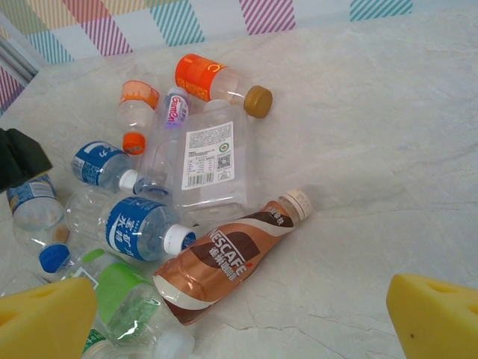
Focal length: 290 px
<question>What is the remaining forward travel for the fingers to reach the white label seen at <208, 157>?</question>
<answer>24.0 cm</answer>
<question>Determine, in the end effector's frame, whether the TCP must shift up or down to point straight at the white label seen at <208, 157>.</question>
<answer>down</answer>
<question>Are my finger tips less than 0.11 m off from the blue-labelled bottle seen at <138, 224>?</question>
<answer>no</answer>
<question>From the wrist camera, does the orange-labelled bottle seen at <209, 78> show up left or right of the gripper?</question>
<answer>left</answer>
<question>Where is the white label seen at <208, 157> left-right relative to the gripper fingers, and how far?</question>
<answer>left 3.4 cm</answer>
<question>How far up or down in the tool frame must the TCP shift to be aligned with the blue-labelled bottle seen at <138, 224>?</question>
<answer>down 9.6 cm</answer>
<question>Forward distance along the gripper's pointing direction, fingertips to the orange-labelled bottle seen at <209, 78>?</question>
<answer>35.2 cm</answer>
